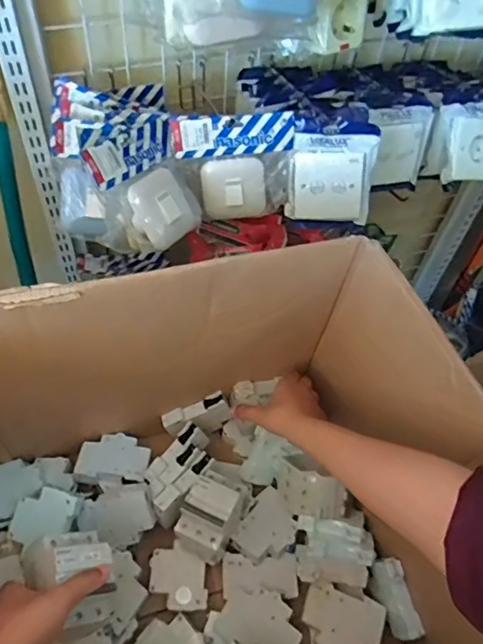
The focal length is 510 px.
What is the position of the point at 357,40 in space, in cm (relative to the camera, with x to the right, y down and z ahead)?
(12.2, -29.6, 53.6)

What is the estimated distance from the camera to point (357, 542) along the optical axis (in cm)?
58.0

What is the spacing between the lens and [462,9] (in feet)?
1.775

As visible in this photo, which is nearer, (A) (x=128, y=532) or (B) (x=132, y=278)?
(B) (x=132, y=278)

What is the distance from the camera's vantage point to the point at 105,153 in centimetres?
54.0

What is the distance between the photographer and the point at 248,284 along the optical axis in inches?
19.52

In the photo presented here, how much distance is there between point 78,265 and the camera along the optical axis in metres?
0.894

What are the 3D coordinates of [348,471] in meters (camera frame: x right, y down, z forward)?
(0.092, 0.128, 0.438)

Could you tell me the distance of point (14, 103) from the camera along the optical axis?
26.09 inches

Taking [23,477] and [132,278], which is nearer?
[132,278]

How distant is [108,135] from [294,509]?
47.2 centimetres

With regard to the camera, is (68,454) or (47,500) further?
(68,454)

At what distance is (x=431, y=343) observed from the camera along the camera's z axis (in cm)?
44.3

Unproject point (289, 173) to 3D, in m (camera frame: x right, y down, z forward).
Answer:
(0.061, -0.188, 0.647)

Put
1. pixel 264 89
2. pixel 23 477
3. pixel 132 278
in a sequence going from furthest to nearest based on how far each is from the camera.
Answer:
pixel 264 89 → pixel 23 477 → pixel 132 278

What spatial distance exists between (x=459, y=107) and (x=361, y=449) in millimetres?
528

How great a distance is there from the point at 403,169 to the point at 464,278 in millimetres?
804

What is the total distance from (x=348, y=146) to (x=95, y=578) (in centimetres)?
53.1

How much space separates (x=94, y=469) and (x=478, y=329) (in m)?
1.265

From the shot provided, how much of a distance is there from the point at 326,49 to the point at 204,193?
0.723ft

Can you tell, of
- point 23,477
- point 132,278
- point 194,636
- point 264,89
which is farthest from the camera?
point 264,89

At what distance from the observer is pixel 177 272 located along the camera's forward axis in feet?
1.451

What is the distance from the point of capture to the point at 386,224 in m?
1.311
